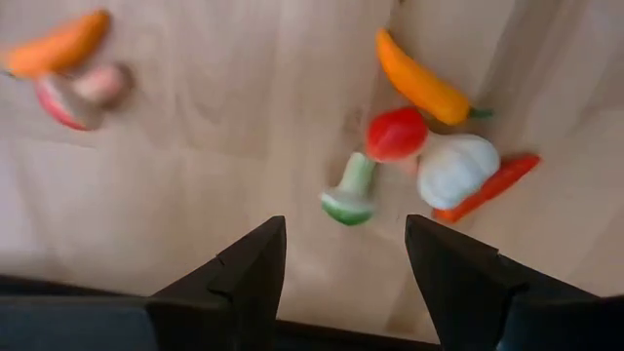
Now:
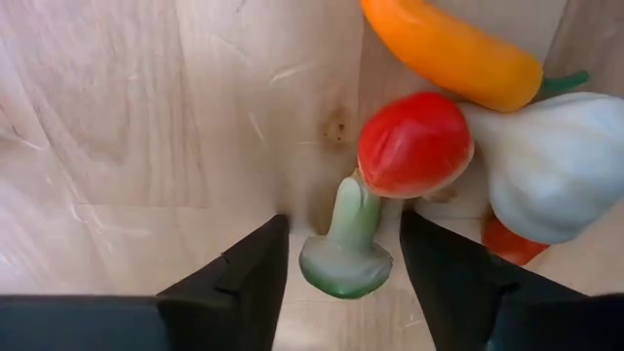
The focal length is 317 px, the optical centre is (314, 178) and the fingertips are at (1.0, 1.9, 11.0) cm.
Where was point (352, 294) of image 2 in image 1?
[350, 219]
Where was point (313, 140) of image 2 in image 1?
[340, 125]
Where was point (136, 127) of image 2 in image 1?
[233, 101]
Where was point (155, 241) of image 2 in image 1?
[226, 178]
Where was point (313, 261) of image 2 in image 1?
[328, 198]
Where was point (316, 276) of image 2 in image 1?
[331, 205]
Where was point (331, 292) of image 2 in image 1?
[338, 217]
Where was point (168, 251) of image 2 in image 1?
[231, 186]
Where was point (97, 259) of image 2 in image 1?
[181, 187]
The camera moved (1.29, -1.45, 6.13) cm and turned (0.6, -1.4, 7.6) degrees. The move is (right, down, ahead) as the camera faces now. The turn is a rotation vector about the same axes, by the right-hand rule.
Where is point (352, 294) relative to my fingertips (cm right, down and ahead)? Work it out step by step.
Match in image 1: (350, 219)
Lens distortion: small
With the camera's turn undone = (350, 219) rotated by (-0.6, 1.4, -7.6) degrees = (363, 217)
Parallax in y = 217 - 294 = -77 px
Pixels from centre = 217 - 178 = 39 px
Depth = (focal length * move down - pixels from centre * move ahead) / parallax = (317 * (-1.45) - 39 * 6.13) / (-77) = (-459.65 - 239.07) / (-77) = -698.72 / (-77) = 9.1 cm
Right of the camera = (x - centre x) * depth / focal length = (352 - 314) * 9.1 / 317 = 1.1 cm
Down from the camera = (y - centre y) * depth / focal length = (294 - 178) * 9.1 / 317 = 3.3 cm
From the fingertips = (right, down, depth) - fingertips = (1.1, 3.3, 9.1) - (1.0, 1.9, 11.0) = (0.1, 1.4, -1.9) cm
Between the fingers? yes
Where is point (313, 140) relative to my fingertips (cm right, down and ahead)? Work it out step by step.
Match in image 1: (340, 125)
Lens distortion: small
With the camera's turn undone = (340, 125) rotated by (-0.6, 1.4, -7.6) degrees = (341, 125)
Parallax in x = 341 - 313 = 28 px
Pixels from centre = 341 - 314 = 27 px
Depth = (focal length * move right - pixels from centre * move ahead) / parallax = (317 * 1.29 - 27 * 6.13) / 28 = (408.93 - 165.51) / 28 = 243.42 / 28 = 8.7 cm
Right of the camera = (x - centre x) * depth / focal length = (313 - 314) * 8.7 / 317 = 0.0 cm
Down from the camera = (y - centre y) * depth / focal length = (140 - 178) * 8.7 / 317 = -1.0 cm
From the fingertips = (right, down, depth) - fingertips = (0.0, -1.0, 8.7) - (1.0, 1.9, 11.0) = (-1.0, -2.9, -2.3) cm
Between the fingers? no
